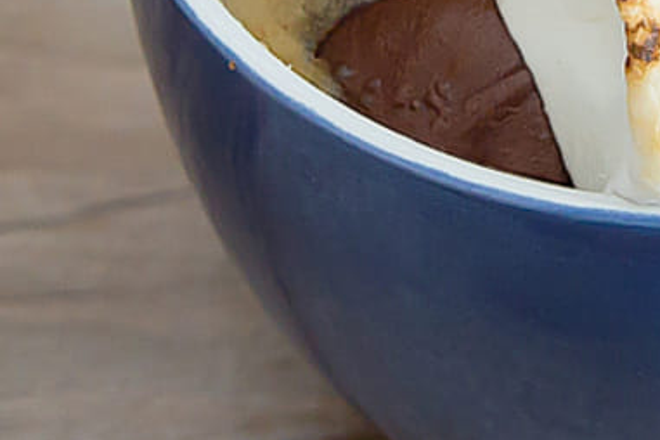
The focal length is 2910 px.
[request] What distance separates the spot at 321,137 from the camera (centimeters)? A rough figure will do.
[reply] 25 centimeters or so.
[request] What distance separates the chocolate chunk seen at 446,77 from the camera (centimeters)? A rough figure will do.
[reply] 26 centimeters or so.
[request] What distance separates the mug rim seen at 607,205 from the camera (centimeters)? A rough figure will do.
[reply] 24 centimeters or so.
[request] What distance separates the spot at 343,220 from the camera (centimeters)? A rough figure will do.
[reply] 25 centimeters or so.
